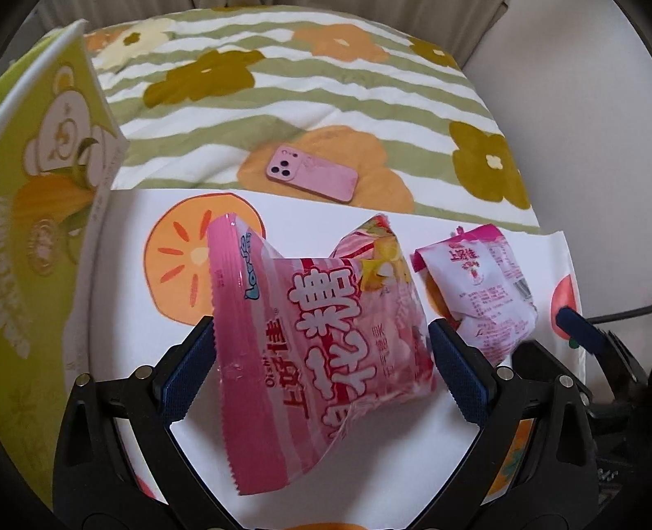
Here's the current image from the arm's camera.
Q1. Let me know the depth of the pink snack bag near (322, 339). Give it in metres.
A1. It's about 0.088 m away.

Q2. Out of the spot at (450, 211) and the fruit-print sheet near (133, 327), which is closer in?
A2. The fruit-print sheet near (133, 327) is closer to the camera.

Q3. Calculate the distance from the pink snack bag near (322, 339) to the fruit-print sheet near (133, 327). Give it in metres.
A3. 0.115 m

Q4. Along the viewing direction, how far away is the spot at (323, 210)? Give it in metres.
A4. It's about 0.157 m away.

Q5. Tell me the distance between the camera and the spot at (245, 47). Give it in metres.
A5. It's 0.451 m away.

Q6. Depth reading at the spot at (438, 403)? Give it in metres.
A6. Around 0.135 m.

